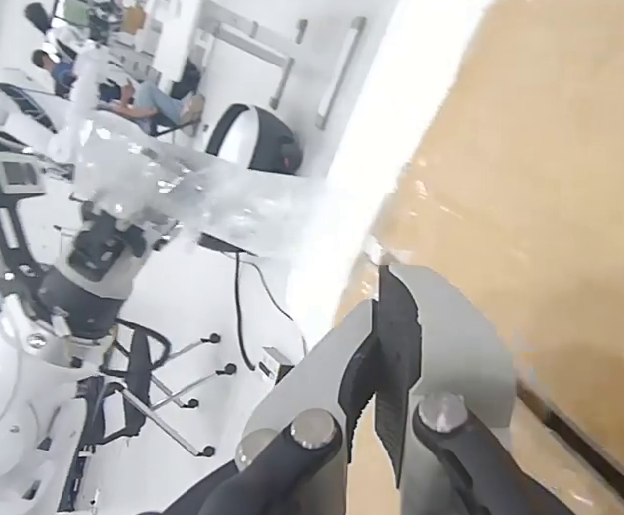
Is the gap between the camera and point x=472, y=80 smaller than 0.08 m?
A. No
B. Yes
A.
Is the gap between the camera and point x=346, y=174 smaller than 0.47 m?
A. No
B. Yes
A.
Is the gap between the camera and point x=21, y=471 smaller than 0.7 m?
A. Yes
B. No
A.
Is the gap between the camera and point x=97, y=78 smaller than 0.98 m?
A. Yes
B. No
B.
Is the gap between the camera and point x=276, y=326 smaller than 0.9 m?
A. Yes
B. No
B.
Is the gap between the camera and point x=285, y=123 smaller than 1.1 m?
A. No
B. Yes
A.
